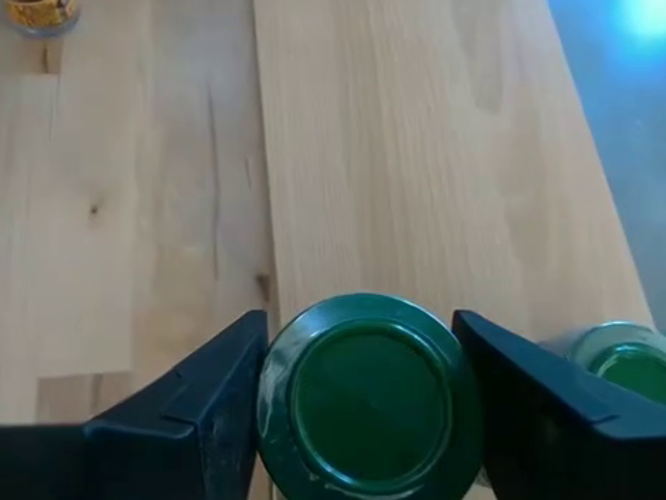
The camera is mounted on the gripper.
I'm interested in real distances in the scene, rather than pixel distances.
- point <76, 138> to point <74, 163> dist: 1.6 centimetres.
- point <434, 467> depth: 8.2 centimetres.
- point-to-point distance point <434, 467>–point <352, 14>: 26.2 centimetres.
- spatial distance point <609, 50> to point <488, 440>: 182.3 centimetres.
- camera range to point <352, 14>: 27.4 centimetres.
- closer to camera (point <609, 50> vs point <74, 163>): Point <74, 163>.
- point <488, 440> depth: 8.7 centimetres.
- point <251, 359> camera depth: 8.4 centimetres.
